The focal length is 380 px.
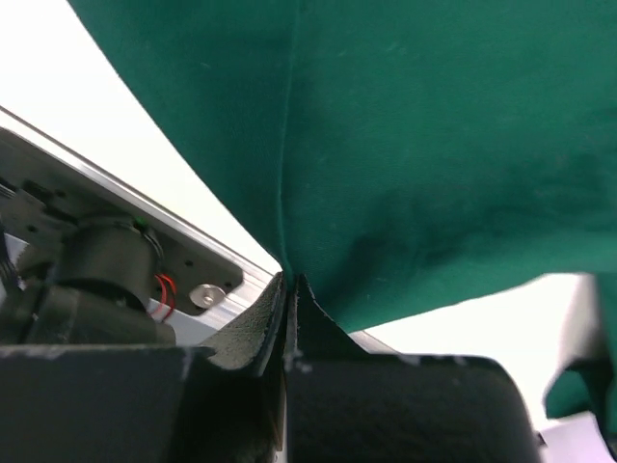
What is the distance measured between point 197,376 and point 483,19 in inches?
8.40

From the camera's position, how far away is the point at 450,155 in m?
0.23

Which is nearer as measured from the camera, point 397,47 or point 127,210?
point 397,47

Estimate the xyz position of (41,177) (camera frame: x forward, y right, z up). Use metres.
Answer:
(0.237, -0.168, 0.037)

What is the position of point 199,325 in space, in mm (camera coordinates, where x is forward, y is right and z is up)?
(360, -102, -85)

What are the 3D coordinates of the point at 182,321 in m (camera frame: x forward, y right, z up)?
(0.353, -0.116, -0.080)

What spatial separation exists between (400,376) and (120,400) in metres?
0.02

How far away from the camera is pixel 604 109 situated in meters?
0.23

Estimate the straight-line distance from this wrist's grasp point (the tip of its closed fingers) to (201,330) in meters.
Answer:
0.25

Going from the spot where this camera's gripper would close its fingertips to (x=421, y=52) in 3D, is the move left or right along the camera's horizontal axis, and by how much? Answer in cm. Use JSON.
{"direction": "right", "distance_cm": 6.3}

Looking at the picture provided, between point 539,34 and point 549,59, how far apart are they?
18 millimetres

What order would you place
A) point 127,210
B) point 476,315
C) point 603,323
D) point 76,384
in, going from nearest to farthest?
point 76,384 < point 127,210 < point 476,315 < point 603,323

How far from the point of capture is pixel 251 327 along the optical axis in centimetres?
8.9

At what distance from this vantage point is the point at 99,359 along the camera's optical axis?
32 millimetres

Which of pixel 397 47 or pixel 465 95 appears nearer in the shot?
pixel 397 47

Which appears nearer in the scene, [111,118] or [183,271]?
[111,118]

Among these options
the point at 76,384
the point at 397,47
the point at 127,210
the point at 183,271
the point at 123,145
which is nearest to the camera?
the point at 76,384

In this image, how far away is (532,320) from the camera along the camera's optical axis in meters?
0.43

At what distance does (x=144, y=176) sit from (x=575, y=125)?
0.901 feet

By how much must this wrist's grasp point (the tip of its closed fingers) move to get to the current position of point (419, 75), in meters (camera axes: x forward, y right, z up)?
(0.048, 0.064, 0.101)

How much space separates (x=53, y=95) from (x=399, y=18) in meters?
0.19

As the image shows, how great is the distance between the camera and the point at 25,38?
18.8 cm

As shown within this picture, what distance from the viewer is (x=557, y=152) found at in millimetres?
241

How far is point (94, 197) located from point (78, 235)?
28 millimetres

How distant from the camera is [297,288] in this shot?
4.71 inches

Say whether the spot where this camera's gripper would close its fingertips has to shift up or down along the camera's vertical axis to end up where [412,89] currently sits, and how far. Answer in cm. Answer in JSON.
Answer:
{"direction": "up", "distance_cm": 9.5}

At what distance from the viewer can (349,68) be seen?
190mm
